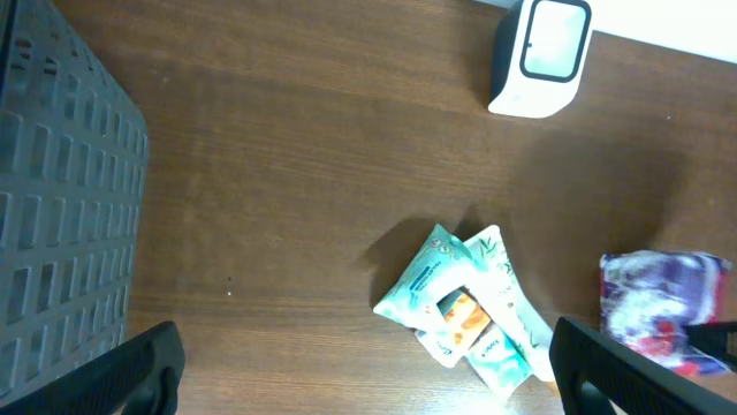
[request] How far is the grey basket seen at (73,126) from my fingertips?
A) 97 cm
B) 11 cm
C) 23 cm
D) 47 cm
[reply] C) 23 cm
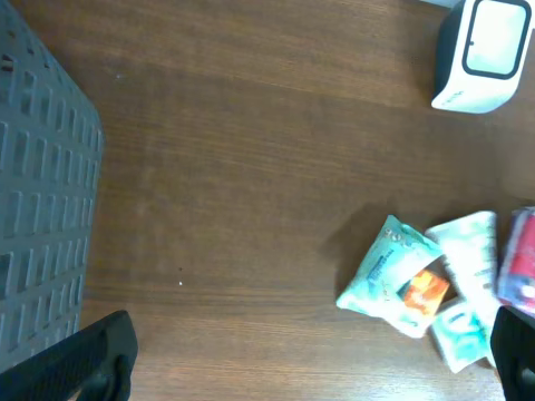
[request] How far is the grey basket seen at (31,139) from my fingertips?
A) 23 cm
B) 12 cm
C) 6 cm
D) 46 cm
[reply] A) 23 cm
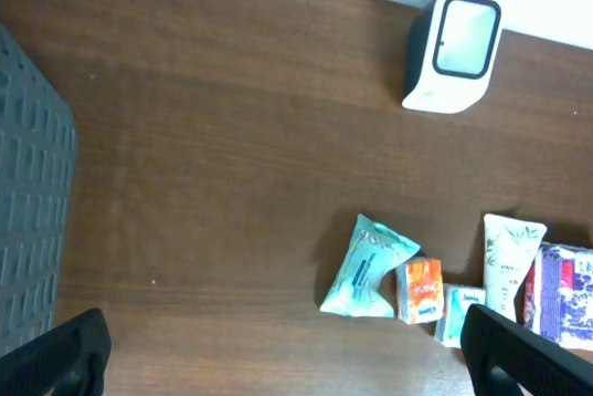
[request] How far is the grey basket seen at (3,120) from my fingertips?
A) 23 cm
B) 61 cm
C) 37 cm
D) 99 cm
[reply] A) 23 cm
